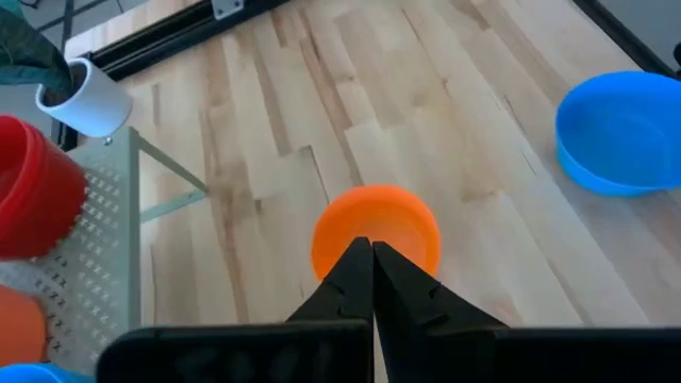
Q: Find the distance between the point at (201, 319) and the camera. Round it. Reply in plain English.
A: In camera coordinates, the point at (201, 319) has a depth of 38 cm.
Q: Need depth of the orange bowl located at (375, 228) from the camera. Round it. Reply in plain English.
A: The scene depth at the orange bowl located at (375, 228) is 36 cm.
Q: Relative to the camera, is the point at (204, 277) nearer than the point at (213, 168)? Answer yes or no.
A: yes
